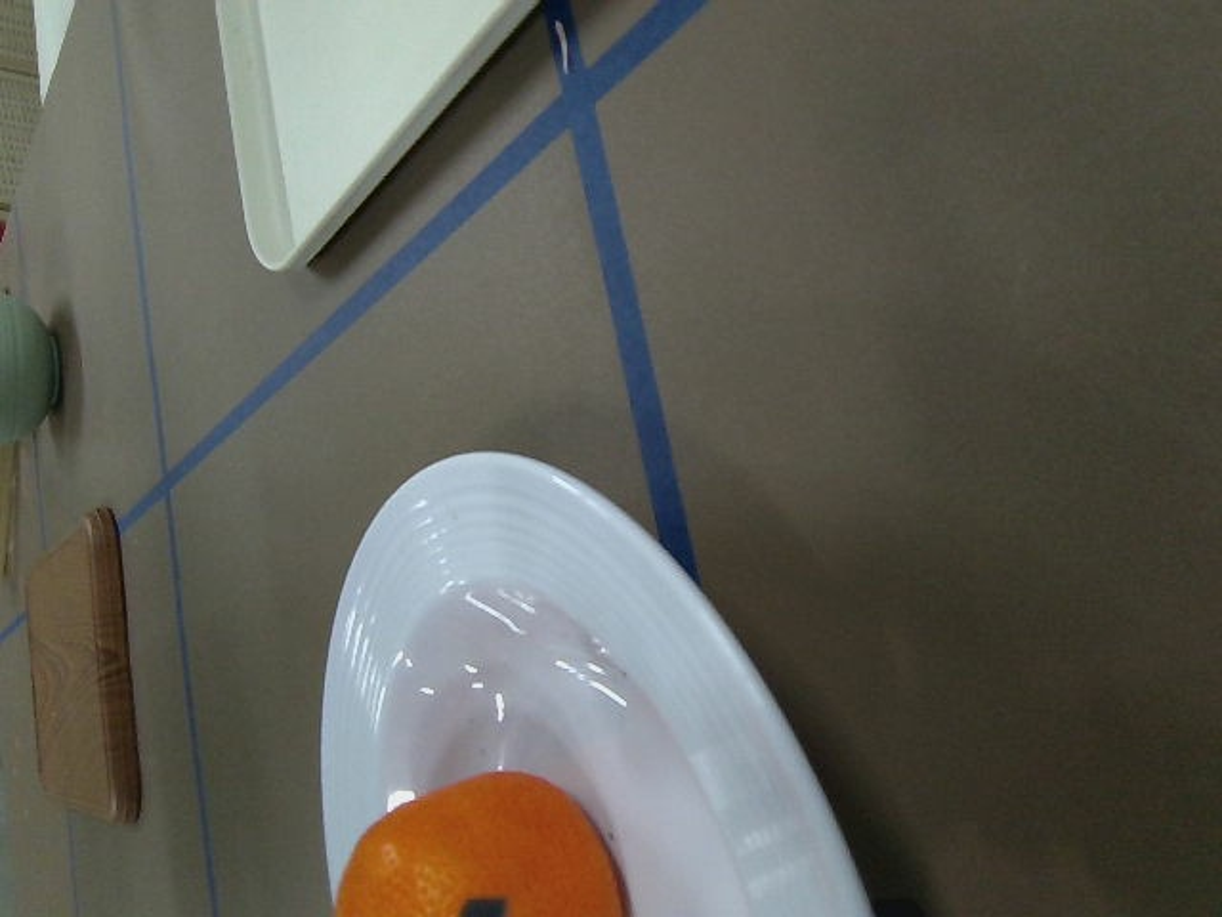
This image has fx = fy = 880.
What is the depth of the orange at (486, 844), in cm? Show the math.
Actual size ≈ 5.4 cm
Edge pixels: (358, 844), (602, 844)
Size in pixels = 602 - 358 = 244 px
Depth = focal length · actual size / size in pixels = 880 · 5.4 / 244 = 19.5 cm
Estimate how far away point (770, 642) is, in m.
0.190
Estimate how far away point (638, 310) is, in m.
0.216
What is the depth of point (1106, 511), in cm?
13.9
